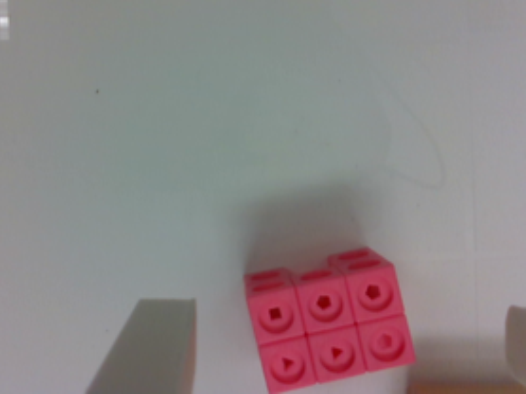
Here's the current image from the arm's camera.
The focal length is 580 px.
Measured across, the pink block near (386,338) comes to two centimetres.
Judging by eye, the pink block near (386,338) is twenty-three centimetres from the camera.
